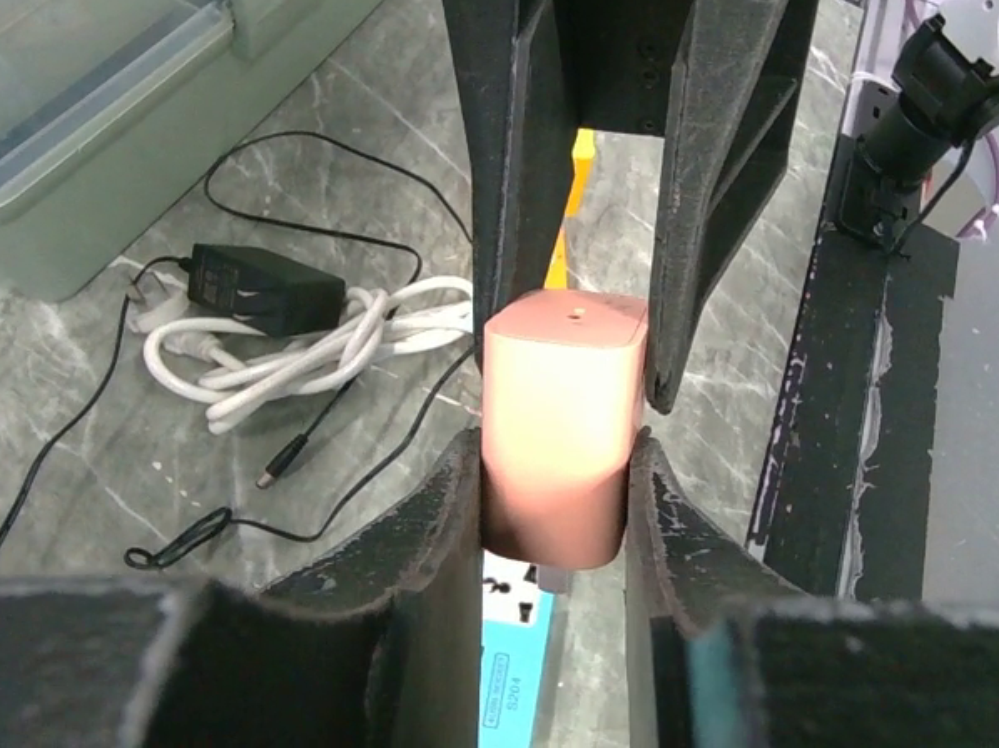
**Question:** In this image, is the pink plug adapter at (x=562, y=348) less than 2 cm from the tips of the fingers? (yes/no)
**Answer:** No.

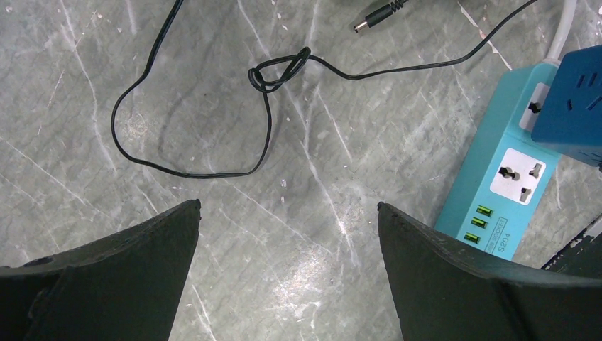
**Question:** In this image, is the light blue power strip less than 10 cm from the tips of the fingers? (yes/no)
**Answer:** No.

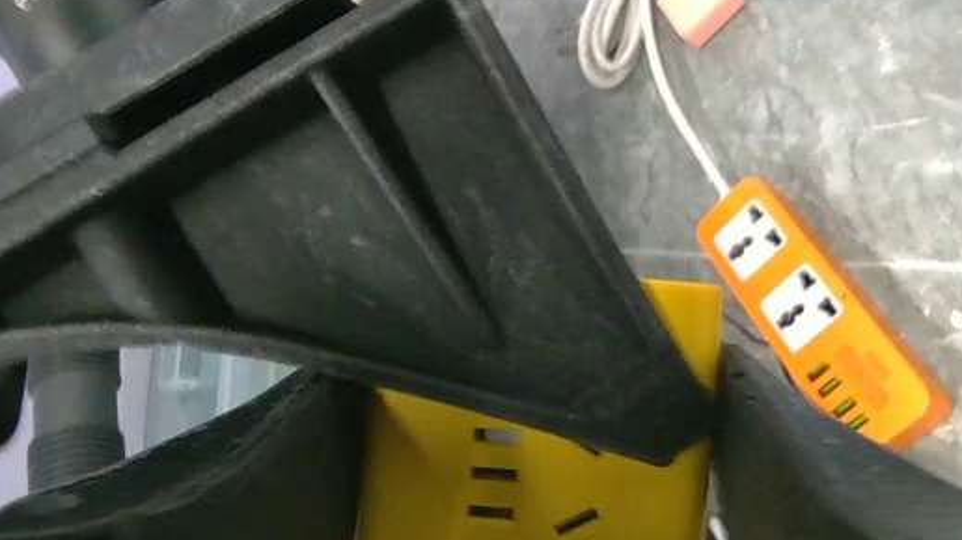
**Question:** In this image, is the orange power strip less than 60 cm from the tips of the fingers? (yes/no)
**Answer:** Yes.

